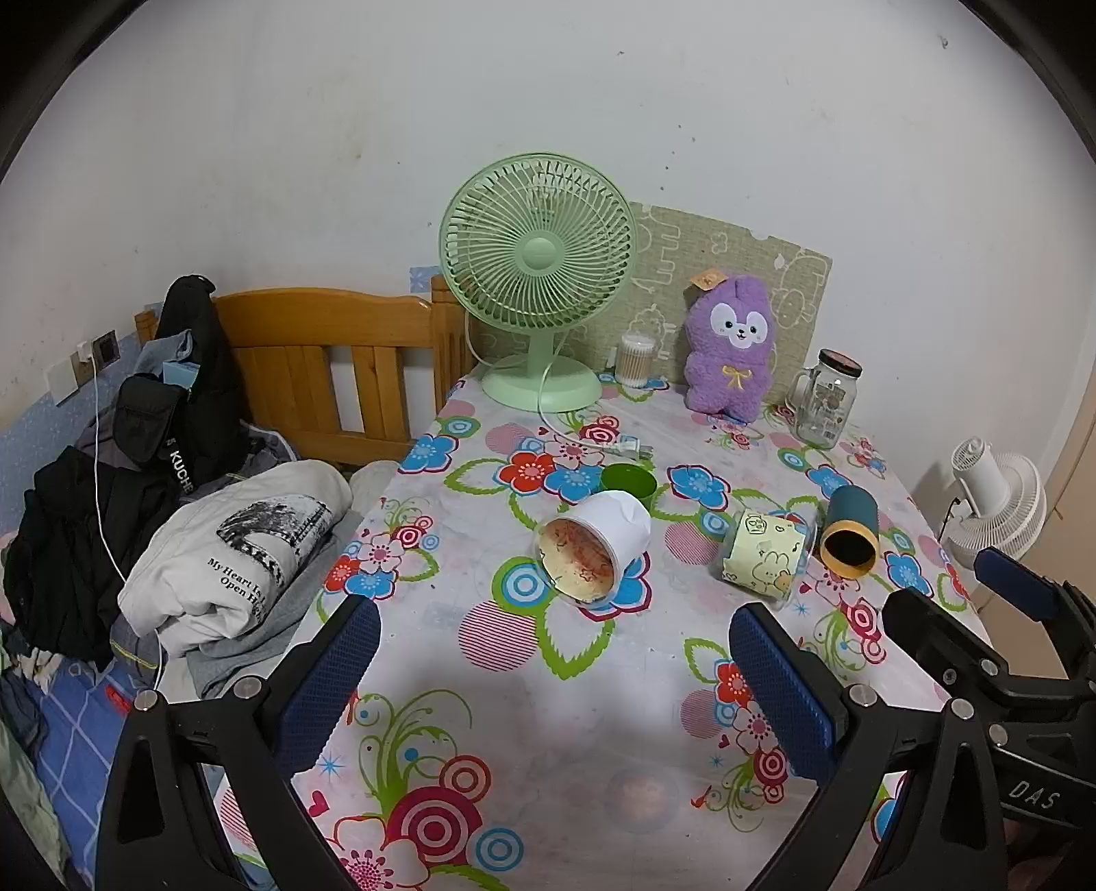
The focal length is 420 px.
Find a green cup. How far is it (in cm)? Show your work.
Position in the image: (625, 478)
Endpoints: (603, 469), (654, 493)
Span in the image = sqrt((654 - 603)**2 + (493 - 469)**2) = 56 px
Physical span ~ 5.3 cm
Distance = focal length * physical span / span in the image = 420 * 5.3 / 56 = 39.8 cm
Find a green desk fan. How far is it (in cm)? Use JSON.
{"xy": [538, 236], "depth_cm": 38.4}
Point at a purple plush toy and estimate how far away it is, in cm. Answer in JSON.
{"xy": [728, 326], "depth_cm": 54.3}
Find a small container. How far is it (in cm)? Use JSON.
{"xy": [823, 406], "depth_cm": 52.1}
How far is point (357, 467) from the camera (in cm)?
83.7
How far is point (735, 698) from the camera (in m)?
0.25
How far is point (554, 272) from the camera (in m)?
0.41
